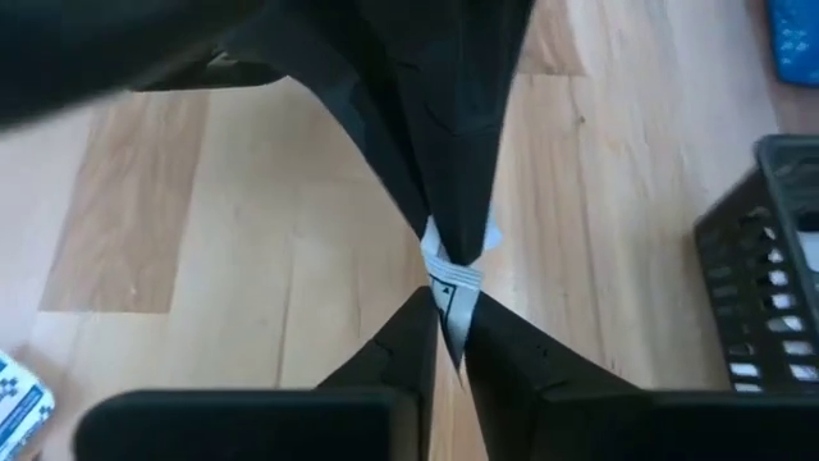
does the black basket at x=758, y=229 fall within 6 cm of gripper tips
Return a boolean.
False
